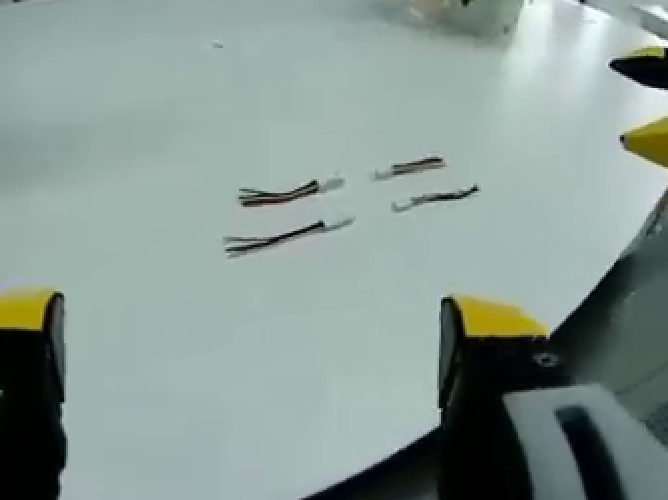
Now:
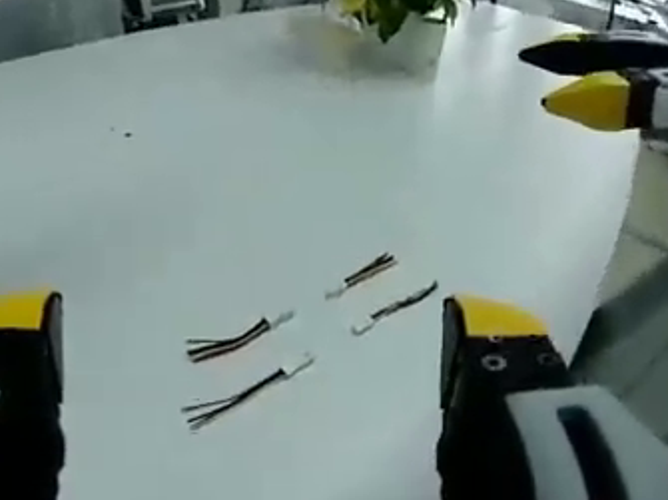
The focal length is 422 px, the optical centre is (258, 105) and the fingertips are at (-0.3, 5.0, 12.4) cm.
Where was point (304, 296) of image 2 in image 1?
[354, 172]
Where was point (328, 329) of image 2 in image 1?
[371, 201]
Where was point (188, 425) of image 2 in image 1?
[226, 253]
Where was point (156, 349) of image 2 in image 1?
[206, 198]
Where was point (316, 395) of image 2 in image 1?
[351, 249]
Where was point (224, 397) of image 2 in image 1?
[265, 235]
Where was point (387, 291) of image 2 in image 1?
[431, 185]
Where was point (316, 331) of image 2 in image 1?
[359, 201]
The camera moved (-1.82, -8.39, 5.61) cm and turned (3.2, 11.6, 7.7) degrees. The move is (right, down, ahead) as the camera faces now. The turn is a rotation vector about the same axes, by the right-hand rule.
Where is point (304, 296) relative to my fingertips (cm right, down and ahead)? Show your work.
Match in image 1: (354, 172)
Lens distortion: too large to triangulate
Estimated depth ≈ 33.0 cm
Right of the camera ≈ 3.9 cm
Down from the camera ≈ 16.2 cm
Offset = (right, down, depth) - fingertips = (3.9, 16.2, 33.0) - (-0.3, 5.0, 12.4) = (4.2, 11.2, 20.6) cm
Between the fingers? no
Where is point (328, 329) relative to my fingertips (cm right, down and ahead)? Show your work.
Match in image 1: (371, 201)
Lens distortion: too large to triangulate
Estimated depth ≈ 29.6 cm
Right of the camera ≈ 5.5 cm
Down from the camera ≈ 17.7 cm
Offset = (right, down, depth) - fingertips = (5.5, 17.7, 29.6) - (-0.3, 5.0, 12.4) = (5.8, 12.7, 17.2) cm
Between the fingers? no
